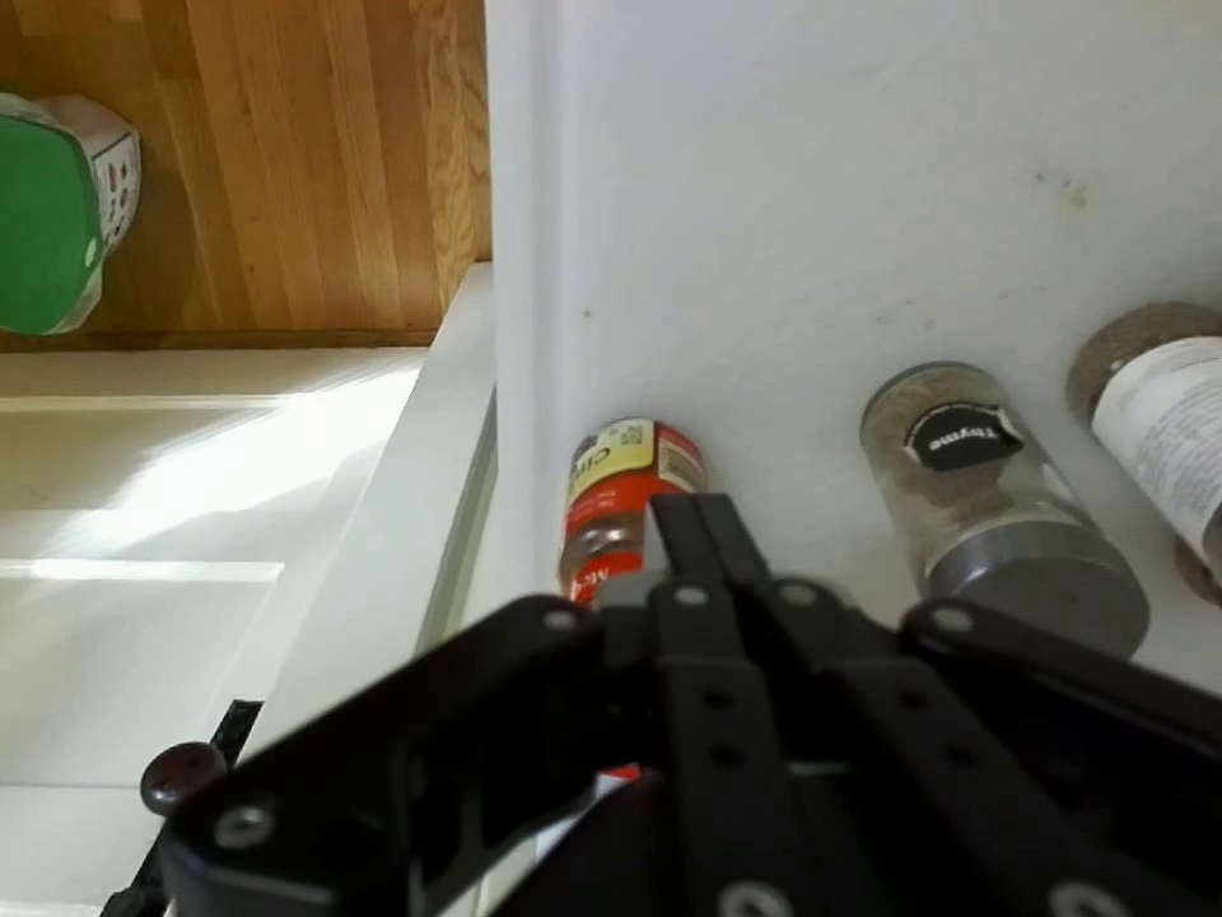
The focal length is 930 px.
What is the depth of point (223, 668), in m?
0.798
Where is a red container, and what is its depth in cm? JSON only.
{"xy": [612, 489], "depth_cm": 26.0}
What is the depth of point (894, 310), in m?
0.270
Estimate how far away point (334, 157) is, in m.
1.242
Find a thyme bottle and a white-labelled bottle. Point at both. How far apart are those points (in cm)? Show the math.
Thyme bottle: pixel (969, 470), depth ≈ 22.9 cm
White-labelled bottle: pixel (1217, 420), depth ≈ 21.7 cm
Difference across the image ≈ 5.3 cm
Depth difference = 22.9 − 21.7 = 1.2 cm
Straight-line distance = √(difference across the image² + depth difference²) = √(5.3² + 1.2²) = 5.4 cm
